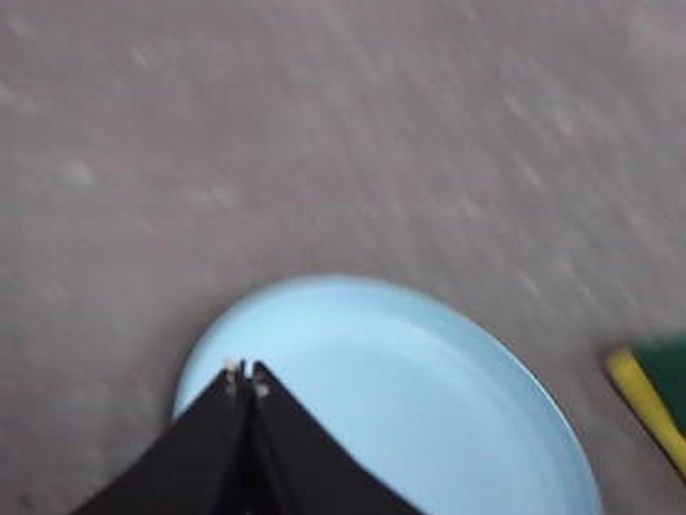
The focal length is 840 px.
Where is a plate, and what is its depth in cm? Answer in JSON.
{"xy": [407, 381], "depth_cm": 44.3}
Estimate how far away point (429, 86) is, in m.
0.655
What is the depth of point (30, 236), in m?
0.449
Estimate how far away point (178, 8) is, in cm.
63.4
